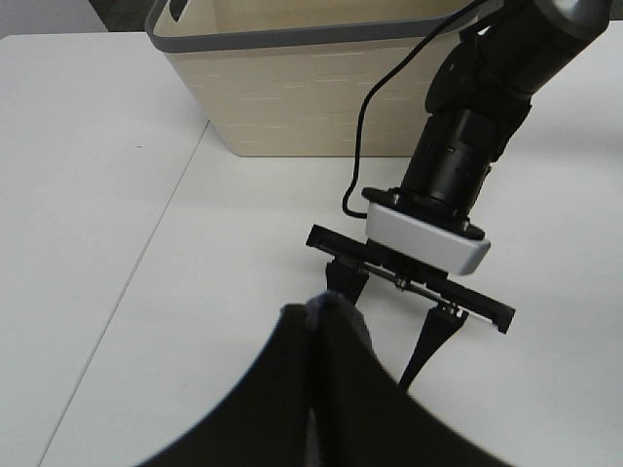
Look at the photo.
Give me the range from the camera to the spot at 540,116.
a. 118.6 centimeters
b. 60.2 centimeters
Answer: b
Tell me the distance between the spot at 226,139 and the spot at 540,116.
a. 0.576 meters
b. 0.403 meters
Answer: b
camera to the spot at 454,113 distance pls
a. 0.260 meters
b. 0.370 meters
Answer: b
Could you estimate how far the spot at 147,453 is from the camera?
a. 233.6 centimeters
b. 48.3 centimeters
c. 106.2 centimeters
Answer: b
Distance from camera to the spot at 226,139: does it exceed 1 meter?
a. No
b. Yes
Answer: a
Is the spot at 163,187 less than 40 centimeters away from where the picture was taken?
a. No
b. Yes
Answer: a
